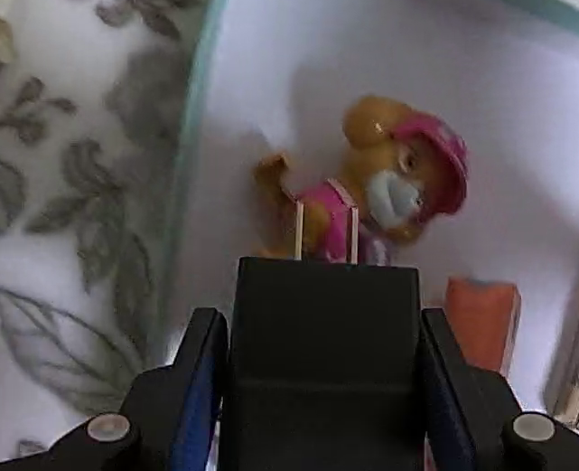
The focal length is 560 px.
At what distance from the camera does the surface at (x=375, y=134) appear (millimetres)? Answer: roughly 155 millimetres
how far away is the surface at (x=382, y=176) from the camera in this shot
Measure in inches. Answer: roughly 6 inches
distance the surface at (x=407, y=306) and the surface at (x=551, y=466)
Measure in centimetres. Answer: roughly 5 centimetres
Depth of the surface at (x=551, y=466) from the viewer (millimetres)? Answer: roughly 66 millimetres
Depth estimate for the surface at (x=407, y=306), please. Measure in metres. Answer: roughly 0.11 metres
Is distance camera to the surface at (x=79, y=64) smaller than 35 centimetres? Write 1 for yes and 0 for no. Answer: 1
